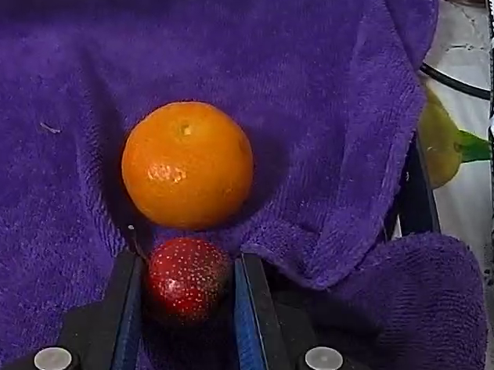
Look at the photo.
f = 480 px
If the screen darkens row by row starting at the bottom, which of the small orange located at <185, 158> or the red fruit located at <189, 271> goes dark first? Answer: the red fruit
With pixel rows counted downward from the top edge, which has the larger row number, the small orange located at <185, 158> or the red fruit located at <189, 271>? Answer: the red fruit
